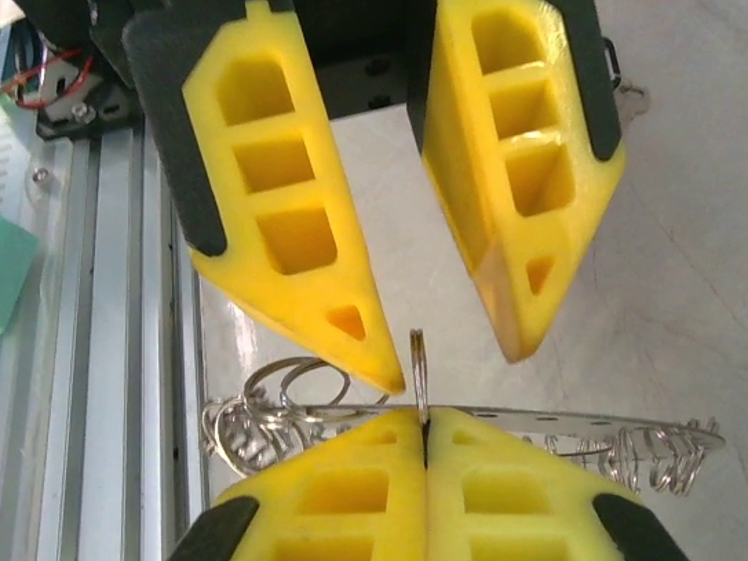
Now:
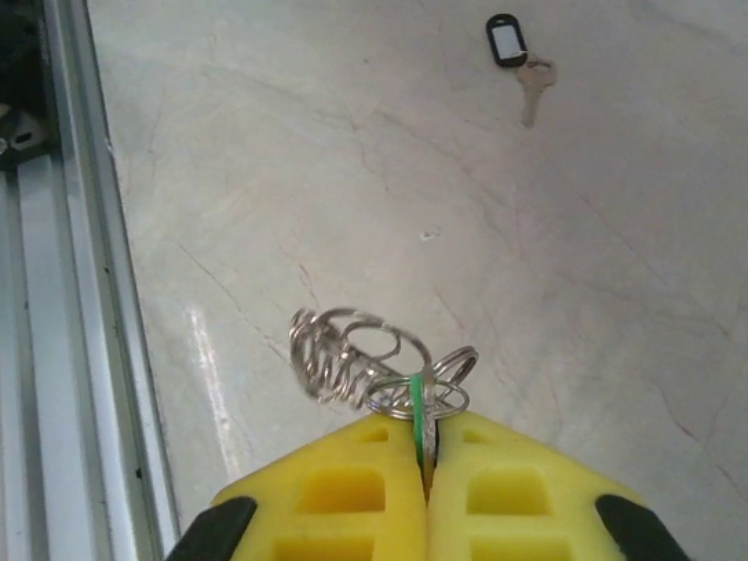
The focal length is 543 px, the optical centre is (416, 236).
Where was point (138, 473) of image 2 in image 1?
[175, 453]
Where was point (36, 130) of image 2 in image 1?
[124, 103]
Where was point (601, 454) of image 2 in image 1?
[663, 511]
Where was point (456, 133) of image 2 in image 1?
hidden
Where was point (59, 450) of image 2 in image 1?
[103, 418]
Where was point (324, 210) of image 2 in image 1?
[393, 213]
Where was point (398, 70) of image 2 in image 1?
hidden
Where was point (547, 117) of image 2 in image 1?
[635, 145]
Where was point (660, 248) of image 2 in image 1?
out of view
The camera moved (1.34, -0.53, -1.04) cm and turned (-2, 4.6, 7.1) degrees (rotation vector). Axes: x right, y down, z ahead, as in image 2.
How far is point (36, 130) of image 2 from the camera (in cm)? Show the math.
Match in image 1: (124, 103)
Lens distortion: small
With the camera's turn undone = (124, 103) rotated by (2, -4.6, -7.1) degrees = (46, 118)
Parallax in y = 118 − 130 = -12 px
Pixels from centre = 118 − 236 = -118 px
Depth = (focal length × move down − pixels from centre × move ahead) / parallax = (543 × (-0.53) − (-118) × (-1.04)) / (-12) = (-287.79 − 122.72) / (-12) = -410.51 / (-12) = 34.2 cm
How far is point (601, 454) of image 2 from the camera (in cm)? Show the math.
Match in image 1: (663, 511)
Lens distortion: small
With the camera's turn undone = (663, 511) rotated by (2, -4.6, -7.1) degrees = (638, 451)
Parallax in x = 638 − 601 = 37 px
Pixels from centre = 638 − 416 = 222 px
Depth = (focal length × move right − pixels from centre × move ahead) / parallax = (543 × 1.34 − 222 × (-1.04)) / 37 = (727.62 − (-230.88)) / 37 = 958.5 / 37 = 25.9 cm
